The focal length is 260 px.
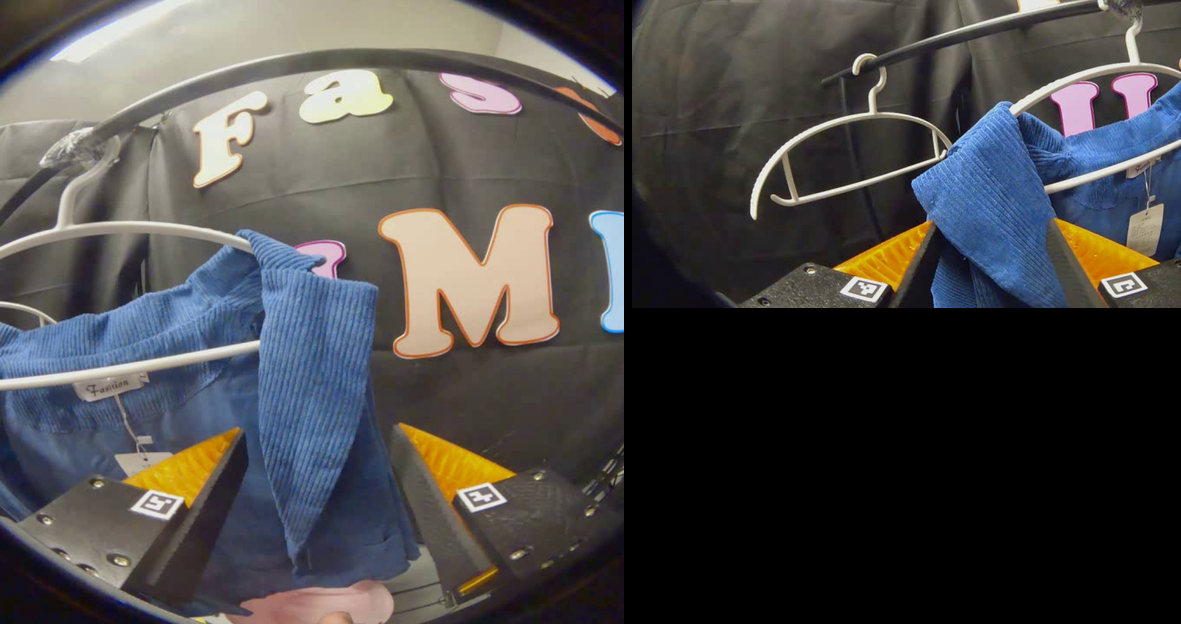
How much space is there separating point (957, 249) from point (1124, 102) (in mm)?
657

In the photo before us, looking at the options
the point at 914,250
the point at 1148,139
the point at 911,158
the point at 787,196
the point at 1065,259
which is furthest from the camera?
the point at 911,158

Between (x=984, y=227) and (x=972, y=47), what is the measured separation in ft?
2.90

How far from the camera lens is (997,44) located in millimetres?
741

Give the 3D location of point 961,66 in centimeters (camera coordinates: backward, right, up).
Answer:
(-84.0, 19.1, 36.1)

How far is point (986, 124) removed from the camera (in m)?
0.14

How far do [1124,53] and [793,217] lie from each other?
3.443 feet

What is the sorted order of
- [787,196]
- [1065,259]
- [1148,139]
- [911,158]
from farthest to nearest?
[911,158] > [787,196] > [1148,139] > [1065,259]

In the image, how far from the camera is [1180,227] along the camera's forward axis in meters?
0.16

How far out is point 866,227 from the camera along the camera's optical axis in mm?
740

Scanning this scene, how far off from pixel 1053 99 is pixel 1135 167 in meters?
0.54

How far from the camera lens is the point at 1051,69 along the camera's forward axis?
60.9 centimetres

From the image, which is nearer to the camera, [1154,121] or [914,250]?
[914,250]

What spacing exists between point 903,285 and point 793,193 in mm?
255

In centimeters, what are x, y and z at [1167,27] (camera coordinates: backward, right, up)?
(-28.8, 64.6, 34.8)

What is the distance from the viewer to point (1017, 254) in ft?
0.38

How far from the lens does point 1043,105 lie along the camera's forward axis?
65.6 centimetres

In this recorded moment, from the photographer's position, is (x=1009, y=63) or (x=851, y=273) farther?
(x=1009, y=63)

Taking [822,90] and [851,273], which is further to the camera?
[822,90]

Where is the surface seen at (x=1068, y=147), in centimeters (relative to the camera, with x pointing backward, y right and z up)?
(-17.3, 13.0, 0.2)

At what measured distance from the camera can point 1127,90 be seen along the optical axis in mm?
436

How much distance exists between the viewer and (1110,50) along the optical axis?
1.478 ft

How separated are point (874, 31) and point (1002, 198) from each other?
0.81 meters
